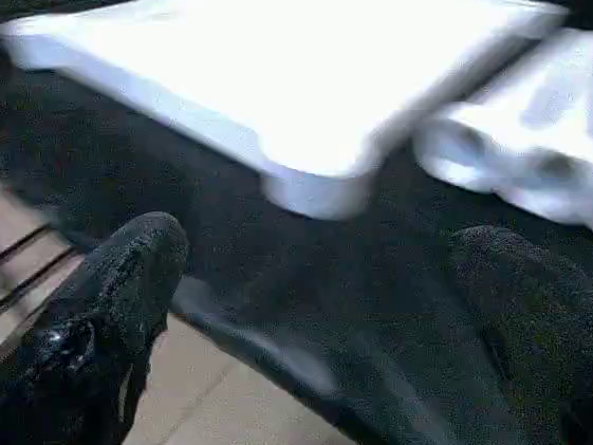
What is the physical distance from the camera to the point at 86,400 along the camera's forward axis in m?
0.062

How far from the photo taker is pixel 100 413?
6.5cm

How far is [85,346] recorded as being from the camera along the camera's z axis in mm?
61

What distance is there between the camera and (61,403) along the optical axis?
5.8 centimetres

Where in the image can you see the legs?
[541,136]

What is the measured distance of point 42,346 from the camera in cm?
5.8

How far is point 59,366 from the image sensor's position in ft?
0.189
